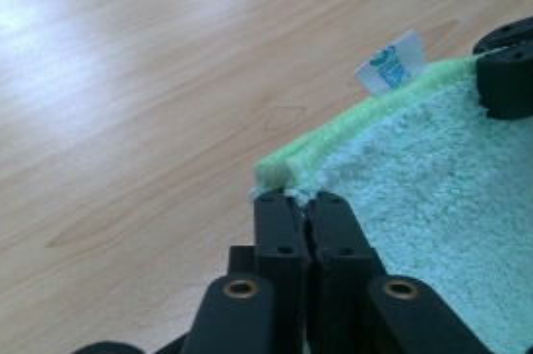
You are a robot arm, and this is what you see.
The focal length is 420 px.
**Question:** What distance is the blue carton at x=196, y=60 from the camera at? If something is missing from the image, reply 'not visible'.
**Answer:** not visible

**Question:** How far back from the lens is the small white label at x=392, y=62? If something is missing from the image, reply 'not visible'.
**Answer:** About 12.3 cm.

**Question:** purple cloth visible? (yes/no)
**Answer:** No.

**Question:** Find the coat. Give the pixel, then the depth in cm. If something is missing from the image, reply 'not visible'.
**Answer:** not visible

